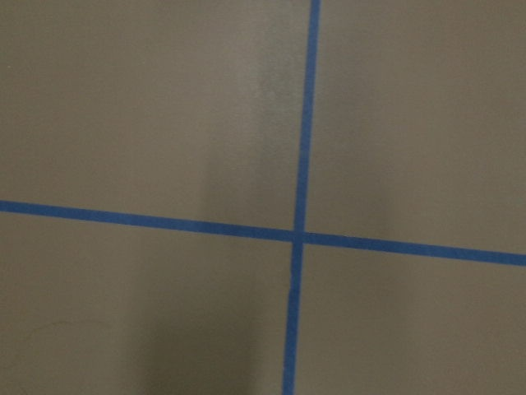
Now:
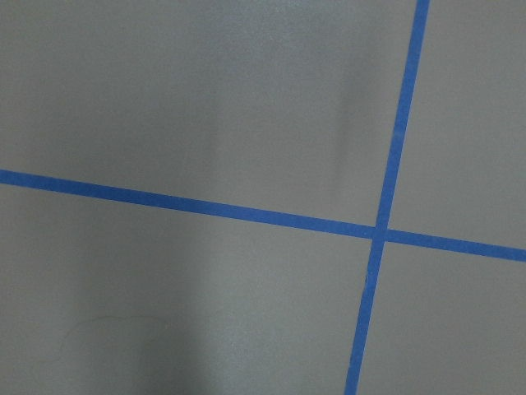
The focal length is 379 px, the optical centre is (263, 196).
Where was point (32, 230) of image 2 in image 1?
[6, 247]
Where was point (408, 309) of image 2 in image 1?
[333, 307]
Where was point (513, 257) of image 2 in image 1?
[427, 252]
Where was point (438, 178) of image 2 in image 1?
[344, 185]
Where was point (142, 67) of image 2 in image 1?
[101, 118]
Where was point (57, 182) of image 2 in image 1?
[30, 207]
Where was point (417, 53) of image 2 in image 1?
[314, 91]
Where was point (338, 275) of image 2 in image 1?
[264, 276]
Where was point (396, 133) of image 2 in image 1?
[303, 152]
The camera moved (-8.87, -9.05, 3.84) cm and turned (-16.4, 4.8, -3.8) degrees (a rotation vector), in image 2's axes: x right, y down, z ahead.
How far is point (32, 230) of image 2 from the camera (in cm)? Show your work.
Same point in image 1: (6, 247)
Lens distortion: small
Corrected for the turn = (6, 247) rotated by (16.4, -4.8, 3.8) degrees = (-45, 118)
Disparity in y = 118 - 230 = -112 px
Pixels from centre = 118 - 196 = -78 px
Depth = (focal length * move down - pixels from centre * move ahead) / disparity = (379 * (-9.05) - (-78) * 3.84) / (-112) = (-3429.95 - (-299.52)) / (-112) = -3130.43 / (-112) = 28.0 cm
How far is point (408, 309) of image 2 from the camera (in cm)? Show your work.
Same point in image 1: (333, 307)
Lens distortion: small
Corrected for the turn = (333, 307) rotated by (16.4, -4.8, 3.8) degrees = (295, 198)
Disparity in x = 295 - 408 = -113 px
Pixels from centre = 295 - 263 = 32 px
Depth = (focal length * move right - pixels from centre * move ahead) / disparity = (379 * (-8.87) - 32 * 3.84) / (-113) = (-3361.73 - 122.88) / (-113) = -3484.61 / (-113) = 30.8 cm
